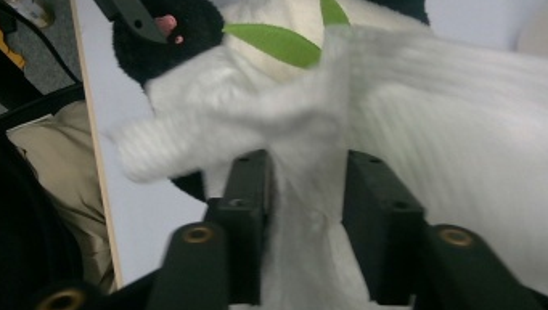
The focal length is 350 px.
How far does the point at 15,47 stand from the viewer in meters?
1.087

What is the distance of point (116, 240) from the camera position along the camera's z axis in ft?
0.775

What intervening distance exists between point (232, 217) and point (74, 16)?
29.2cm

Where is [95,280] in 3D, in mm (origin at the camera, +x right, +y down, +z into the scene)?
(-178, 125, 347)

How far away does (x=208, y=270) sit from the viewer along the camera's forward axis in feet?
0.197

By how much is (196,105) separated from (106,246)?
304 millimetres

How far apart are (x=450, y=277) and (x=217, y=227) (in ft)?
0.142

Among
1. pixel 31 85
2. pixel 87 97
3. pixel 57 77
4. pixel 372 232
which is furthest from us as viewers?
pixel 57 77

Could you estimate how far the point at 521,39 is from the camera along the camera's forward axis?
23.3 centimetres

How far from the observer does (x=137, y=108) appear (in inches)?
10.22

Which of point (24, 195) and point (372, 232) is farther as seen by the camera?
point (24, 195)

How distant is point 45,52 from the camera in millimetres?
1072

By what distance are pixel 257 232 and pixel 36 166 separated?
14.10 inches

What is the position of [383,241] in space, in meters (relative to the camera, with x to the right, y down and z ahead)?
(0.023, 0.018, 0.073)

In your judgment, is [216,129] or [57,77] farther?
[57,77]

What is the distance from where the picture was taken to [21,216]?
1.012 ft

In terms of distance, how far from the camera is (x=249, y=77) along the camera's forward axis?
0.123 m

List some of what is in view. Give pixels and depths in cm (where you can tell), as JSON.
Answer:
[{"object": "white wipe", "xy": [413, 121]}, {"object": "panda", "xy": [172, 24], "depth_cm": 14.5}]
